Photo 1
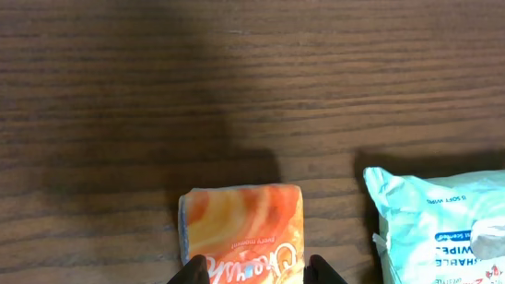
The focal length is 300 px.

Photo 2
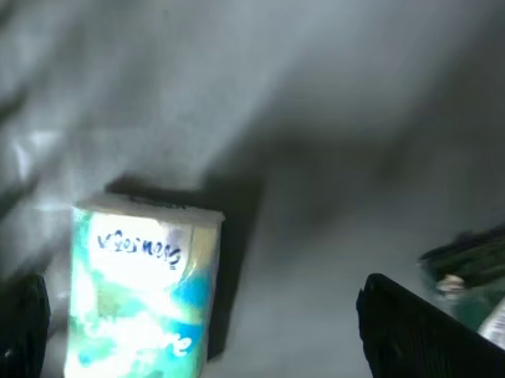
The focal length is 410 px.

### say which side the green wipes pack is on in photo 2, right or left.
left

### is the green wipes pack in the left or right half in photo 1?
right

